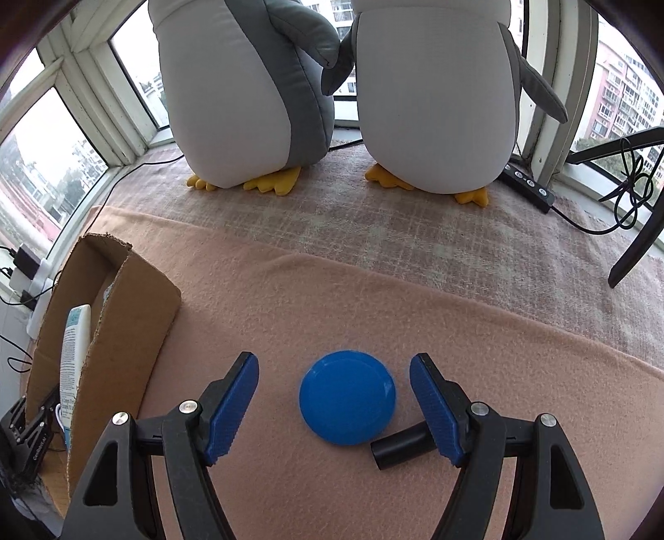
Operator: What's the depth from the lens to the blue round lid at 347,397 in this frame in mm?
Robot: Around 120 mm
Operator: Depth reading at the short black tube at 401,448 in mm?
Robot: Around 103 mm
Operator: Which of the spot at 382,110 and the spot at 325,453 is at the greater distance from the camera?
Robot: The spot at 382,110
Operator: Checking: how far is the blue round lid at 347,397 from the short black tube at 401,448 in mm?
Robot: Around 38 mm
